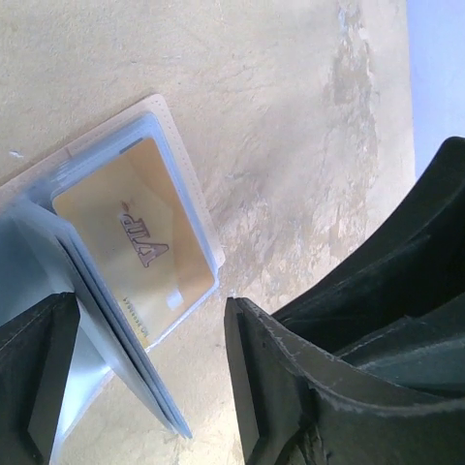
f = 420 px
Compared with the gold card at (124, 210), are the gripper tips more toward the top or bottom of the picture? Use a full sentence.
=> The gripper tips are closer to the bottom edge than the gold card at (124, 210).
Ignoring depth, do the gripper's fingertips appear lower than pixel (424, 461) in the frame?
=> No.
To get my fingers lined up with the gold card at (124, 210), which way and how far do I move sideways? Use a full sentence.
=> Seen from the wrist camera, the gold card at (124, 210) is offset from the fingertips by 0.5 inches left.
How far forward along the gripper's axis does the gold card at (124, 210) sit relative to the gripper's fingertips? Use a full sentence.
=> The forward distance from the fingertips along the tool axis to the gold card at (124, 210) is 1.9 inches.
